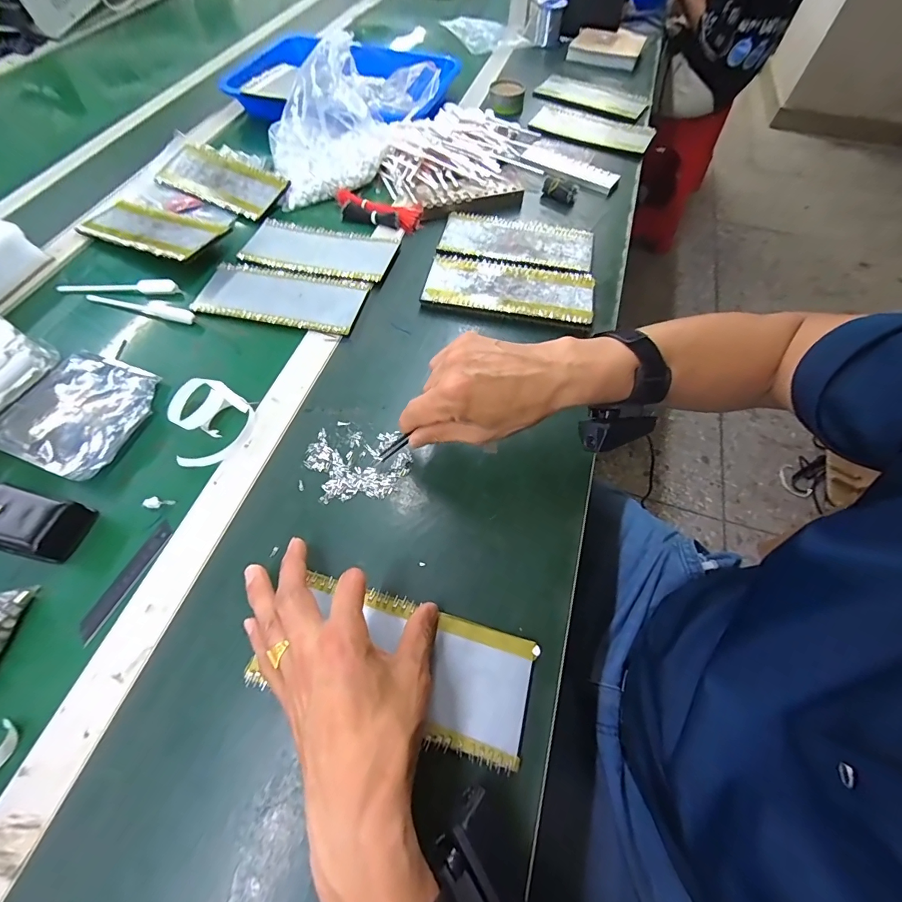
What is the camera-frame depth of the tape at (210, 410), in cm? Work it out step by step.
Edges: (203, 378), (203, 467)
Actual span across the line of sight ≈ 8.7 cm
Span in pixels = 467 − 378 = 89 px
Focal length ≈ 410 px
Depth = focal length × actual span / span in pixels = 410 × 8.7 / 89 = 40.1 cm
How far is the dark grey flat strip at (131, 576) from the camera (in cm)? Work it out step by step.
Edges: (170, 526), (81, 637)
Actual span across the line of sight ≈ 11.8 cm
Span in pixels = √((170 − 81)² + (637 − 526)²) = 142 px
Depth = focal length × actual span / span in pixels = 410 × 11.8 / 142 = 34.1 cm
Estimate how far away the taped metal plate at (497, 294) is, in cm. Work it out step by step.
Edges: (426, 278), (593, 303)
Actual span across the line of sight ≈ 20.4 cm
Span in pixels = √((593 − 426)² + (303 − 278)²) = 169 px
Depth = focal length × actual span / span in pixels = 410 × 20.4 / 169 = 49.5 cm
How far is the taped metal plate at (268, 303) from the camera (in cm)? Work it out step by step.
Edges: (204, 285), (360, 310)
Actual span across the line of sight ≈ 18.9 cm
Span in pixels = √((360 − 204)² + (310 − 285)²) = 158 px
Depth = focal length × actual span / span in pixels = 410 × 18.9 / 158 = 49.0 cm
